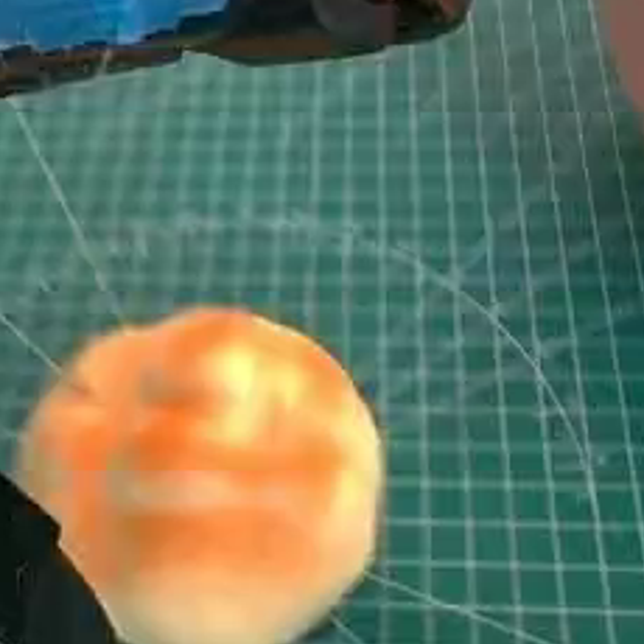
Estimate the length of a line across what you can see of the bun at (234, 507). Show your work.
Physical span ≈ 7.3 cm
Edges: (121, 329), (312, 629)
Apparent span = √((312 - 121)² + (629 - 329)²) = 356 px
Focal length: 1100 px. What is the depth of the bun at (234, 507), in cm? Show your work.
Depth = focal length · physical span / apparent span = 1100 · 7.3 / 356 = 22.6 cm
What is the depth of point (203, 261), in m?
0.31
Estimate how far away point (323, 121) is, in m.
0.34
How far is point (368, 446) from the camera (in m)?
0.23
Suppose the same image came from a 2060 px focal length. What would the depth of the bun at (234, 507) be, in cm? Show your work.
Depth = focal length · physical span / apparent span = 2060 · 7.3 / 356 = 42.2 cm
